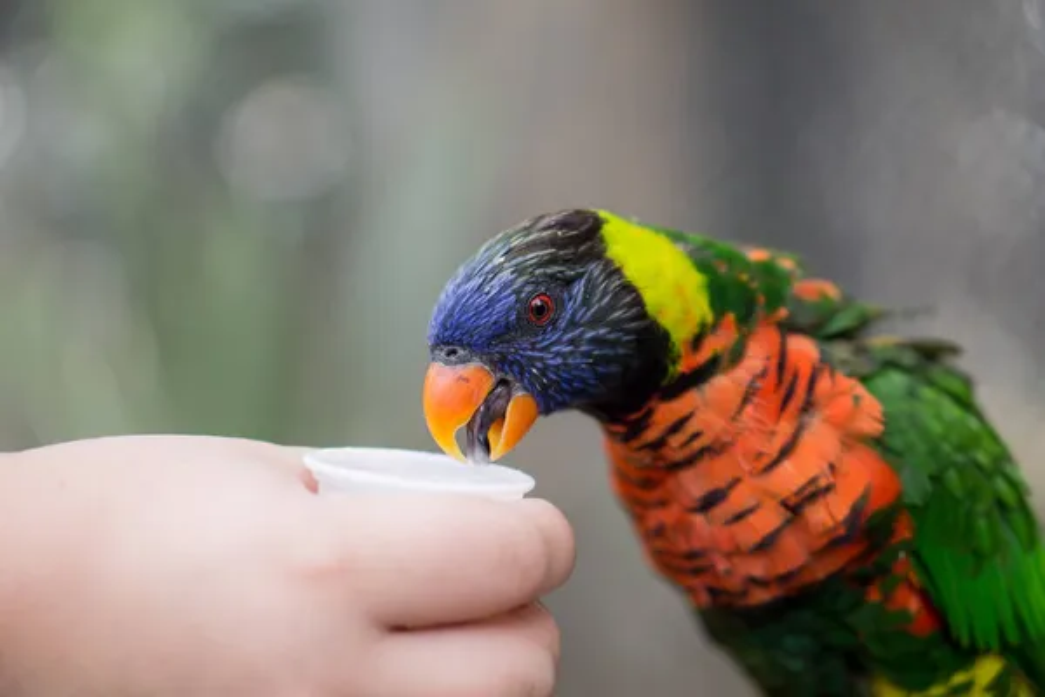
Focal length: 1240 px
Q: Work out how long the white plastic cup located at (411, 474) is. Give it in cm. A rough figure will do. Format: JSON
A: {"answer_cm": 4}
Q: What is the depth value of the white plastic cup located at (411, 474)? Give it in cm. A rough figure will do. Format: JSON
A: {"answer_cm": 24}
